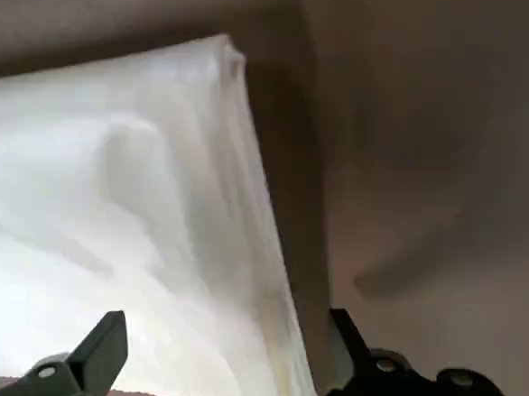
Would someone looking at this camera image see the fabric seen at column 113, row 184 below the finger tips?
No
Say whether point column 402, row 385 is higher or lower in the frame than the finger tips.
Lower
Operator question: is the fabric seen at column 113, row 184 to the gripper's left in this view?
Yes
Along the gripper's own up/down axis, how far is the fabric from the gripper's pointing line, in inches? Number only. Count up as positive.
2.4
